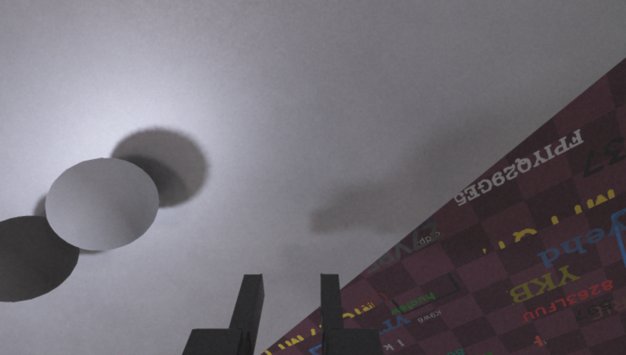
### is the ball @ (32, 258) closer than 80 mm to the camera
No.

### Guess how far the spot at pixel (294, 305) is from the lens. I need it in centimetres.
Around 18.2 cm.

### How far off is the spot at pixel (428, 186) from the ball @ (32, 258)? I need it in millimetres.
Around 184 mm.

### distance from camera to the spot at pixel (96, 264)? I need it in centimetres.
Around 16.7 cm.

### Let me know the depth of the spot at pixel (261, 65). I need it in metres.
Around 0.120 m.

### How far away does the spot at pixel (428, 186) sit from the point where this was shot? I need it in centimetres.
Around 14.5 cm.

